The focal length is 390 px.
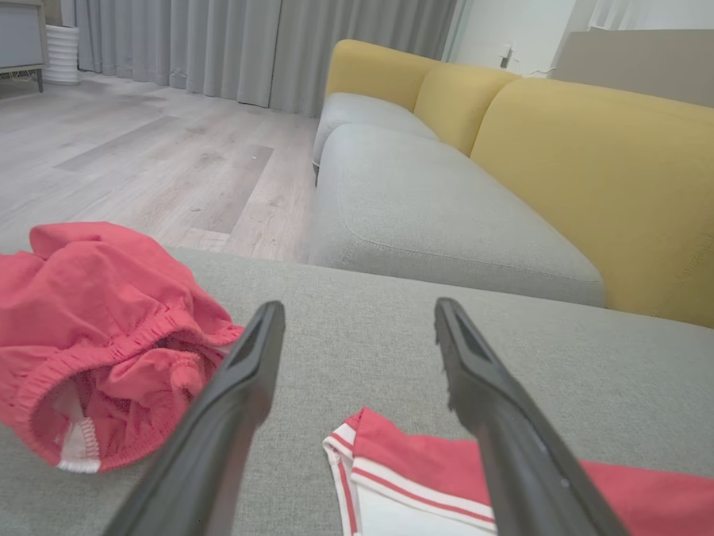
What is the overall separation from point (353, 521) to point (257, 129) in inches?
110.13

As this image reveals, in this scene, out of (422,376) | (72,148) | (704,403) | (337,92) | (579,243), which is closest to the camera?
(422,376)

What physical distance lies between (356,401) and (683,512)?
22.4cm

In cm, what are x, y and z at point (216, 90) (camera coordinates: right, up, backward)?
(-124.2, 157.1, -343.8)

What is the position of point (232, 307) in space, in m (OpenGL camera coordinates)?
(-0.113, -0.036, -0.353)

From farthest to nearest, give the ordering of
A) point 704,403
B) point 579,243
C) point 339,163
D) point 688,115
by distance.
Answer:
point 339,163 > point 579,243 > point 688,115 > point 704,403

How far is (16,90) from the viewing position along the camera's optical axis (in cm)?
225.4

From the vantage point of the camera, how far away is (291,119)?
326.4 centimetres

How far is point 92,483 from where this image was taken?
200mm

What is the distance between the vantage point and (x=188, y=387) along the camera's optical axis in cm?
20.4

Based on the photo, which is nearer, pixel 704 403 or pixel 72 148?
pixel 704 403

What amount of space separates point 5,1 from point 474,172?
253.6 cm

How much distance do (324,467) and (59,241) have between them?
0.773 feet

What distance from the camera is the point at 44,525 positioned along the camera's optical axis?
7.06 inches

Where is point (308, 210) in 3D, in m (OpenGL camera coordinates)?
(-0.200, 0.238, -1.609)

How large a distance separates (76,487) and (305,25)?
3.758m

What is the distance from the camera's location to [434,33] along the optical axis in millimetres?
3366

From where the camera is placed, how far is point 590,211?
89.1 centimetres

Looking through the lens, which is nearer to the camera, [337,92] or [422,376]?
[422,376]

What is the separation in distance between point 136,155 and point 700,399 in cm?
201.1

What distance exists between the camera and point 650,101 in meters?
0.868

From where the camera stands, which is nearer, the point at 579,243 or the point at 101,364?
the point at 101,364

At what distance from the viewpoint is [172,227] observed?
123.1 cm
